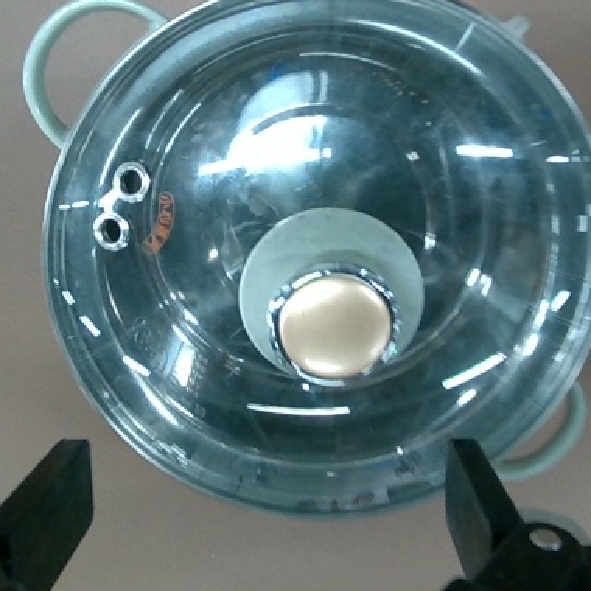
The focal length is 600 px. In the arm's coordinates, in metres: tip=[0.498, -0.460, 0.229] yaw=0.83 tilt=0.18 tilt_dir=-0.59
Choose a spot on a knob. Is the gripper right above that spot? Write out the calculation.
Knob: at (338, 324)
Where the gripper would land: (274, 365)
Error right in the picture ≈ 0.022 m
Error up in the picture ≈ 0.019 m
Picture right, in the arm's axes = (cos(yaw), sin(yaw)) = (cos(0.83), sin(0.83)) = (0.675, 0.738)
Picture up, in the arm's axes = (-sin(yaw), cos(yaw)) = (-0.738, 0.675)
Move = error right × picture right + error up × picture up = 0.022 × (0.675, 0.738) + 0.019 × (-0.738, 0.675) = (0.001, 0.029) m
New position = tip + move = (0.498, -0.460) + (0.001, 0.029) = (0.499, -0.431) m
Length of the move = √(0.001² + 0.029²) = 0.029 m
Lined up (within 0.02 m)? 0.029 ≥ 0.02, so no
